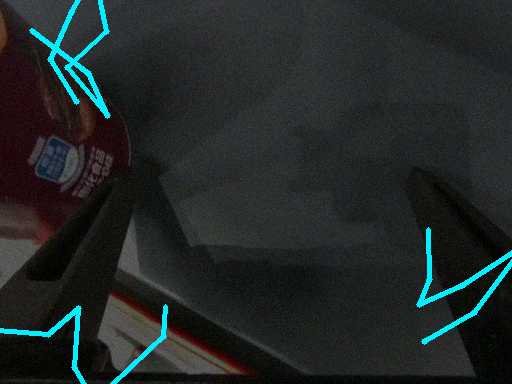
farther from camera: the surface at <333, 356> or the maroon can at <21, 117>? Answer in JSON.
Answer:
{"answer": "surface at <333, 356>"}
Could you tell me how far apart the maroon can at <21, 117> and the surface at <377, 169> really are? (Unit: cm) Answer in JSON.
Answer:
{"answer_cm": 11.7}
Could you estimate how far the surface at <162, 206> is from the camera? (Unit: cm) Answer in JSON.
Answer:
{"answer_cm": 13.6}
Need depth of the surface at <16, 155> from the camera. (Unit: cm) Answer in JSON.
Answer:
{"answer_cm": 8.6}
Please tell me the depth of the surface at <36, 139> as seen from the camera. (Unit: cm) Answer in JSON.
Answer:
{"answer_cm": 9.1}
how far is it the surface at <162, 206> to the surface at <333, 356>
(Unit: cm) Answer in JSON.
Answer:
{"answer_cm": 8.4}
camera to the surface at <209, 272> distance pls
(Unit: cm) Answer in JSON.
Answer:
{"answer_cm": 13.4}
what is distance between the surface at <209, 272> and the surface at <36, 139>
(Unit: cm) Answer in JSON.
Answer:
{"answer_cm": 7.4}
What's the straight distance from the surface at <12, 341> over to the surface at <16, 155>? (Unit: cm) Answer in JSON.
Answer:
{"answer_cm": 4.6}
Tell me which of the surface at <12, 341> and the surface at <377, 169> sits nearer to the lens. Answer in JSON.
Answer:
{"answer": "surface at <12, 341>"}
